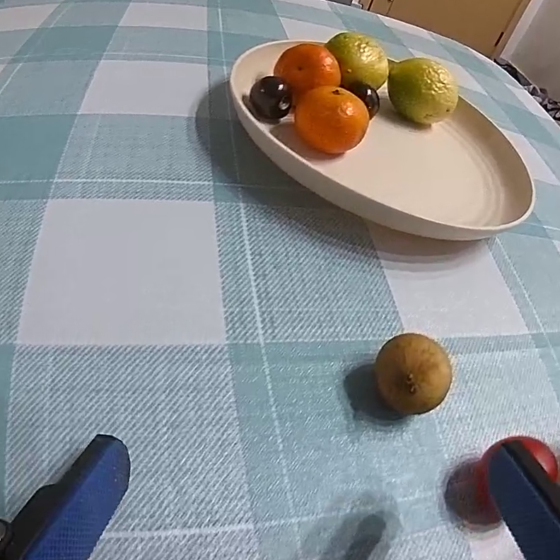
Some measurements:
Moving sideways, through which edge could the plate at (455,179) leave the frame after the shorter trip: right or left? Right
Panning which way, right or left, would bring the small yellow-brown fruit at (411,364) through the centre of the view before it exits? Right
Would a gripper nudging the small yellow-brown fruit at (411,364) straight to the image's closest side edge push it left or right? Right
